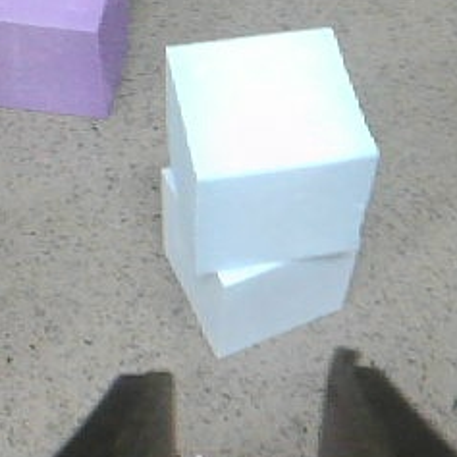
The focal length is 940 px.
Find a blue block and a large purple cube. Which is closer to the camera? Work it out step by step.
Blue block: pixel (272, 153), depth ≈ 30.3 cm
Large purple cube: pixel (49, 4), depth ≈ 42.3 cm
Comparison: 30.3 < 42.3
Answer: blue block
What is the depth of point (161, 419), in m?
0.108
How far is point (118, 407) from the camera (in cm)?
10.6
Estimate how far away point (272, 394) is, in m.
0.385
